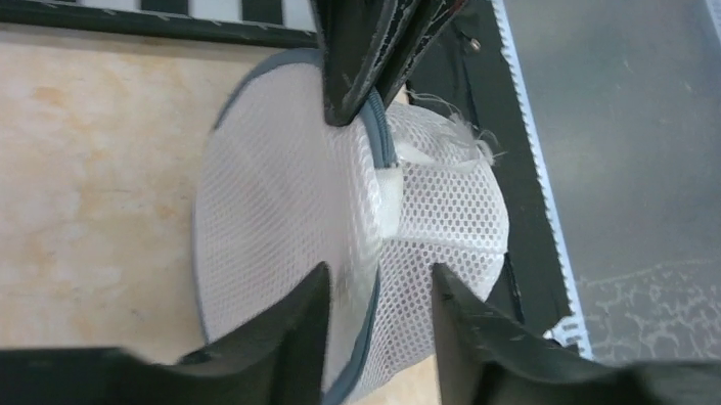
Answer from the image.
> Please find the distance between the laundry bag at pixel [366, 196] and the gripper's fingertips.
Roughly 2.7 centimeters.
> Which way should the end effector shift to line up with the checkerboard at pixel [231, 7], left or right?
The checkerboard at pixel [231, 7]? left.
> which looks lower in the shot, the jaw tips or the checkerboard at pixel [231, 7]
The jaw tips are lower in the shot.
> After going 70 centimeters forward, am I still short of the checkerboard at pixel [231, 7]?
No.
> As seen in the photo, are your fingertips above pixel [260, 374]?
Yes.
